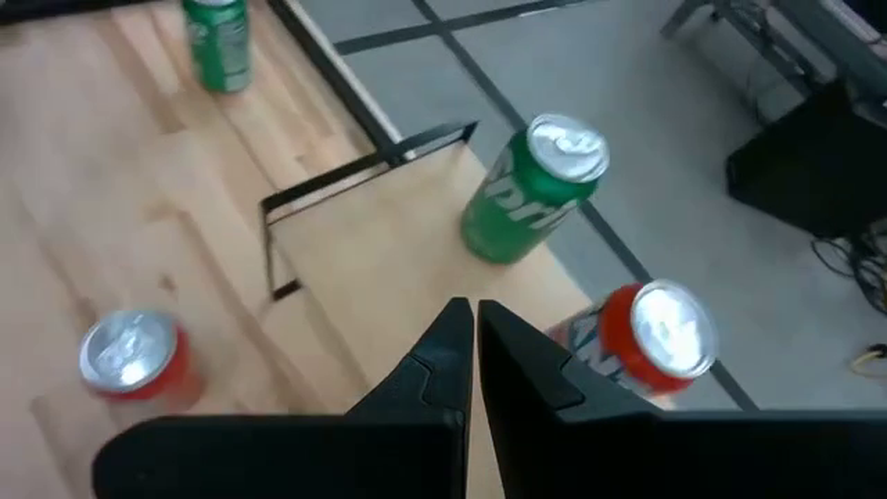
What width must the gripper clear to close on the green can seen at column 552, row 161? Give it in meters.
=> About 0.058 m
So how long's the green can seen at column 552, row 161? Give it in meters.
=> About 0.124 m
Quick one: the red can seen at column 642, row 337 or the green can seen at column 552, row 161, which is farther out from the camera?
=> The green can
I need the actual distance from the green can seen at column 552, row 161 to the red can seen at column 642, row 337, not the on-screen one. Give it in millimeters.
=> About 116 mm
